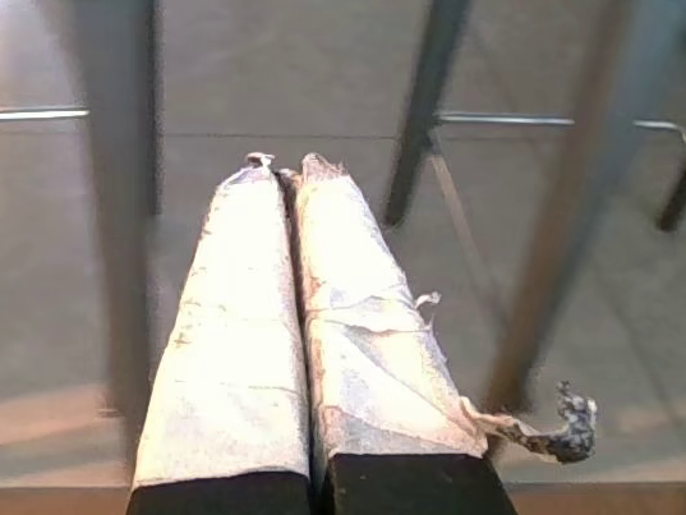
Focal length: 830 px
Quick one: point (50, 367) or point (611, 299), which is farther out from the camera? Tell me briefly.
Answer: point (611, 299)
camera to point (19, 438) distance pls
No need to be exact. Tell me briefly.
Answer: It's 81 cm away.
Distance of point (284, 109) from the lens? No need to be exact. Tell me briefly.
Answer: It's 131 cm away.
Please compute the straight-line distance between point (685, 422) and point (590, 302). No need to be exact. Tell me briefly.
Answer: Looks like 18 cm.
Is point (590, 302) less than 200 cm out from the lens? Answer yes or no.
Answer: yes
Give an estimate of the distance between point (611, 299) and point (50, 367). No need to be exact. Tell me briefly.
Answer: Around 69 cm.
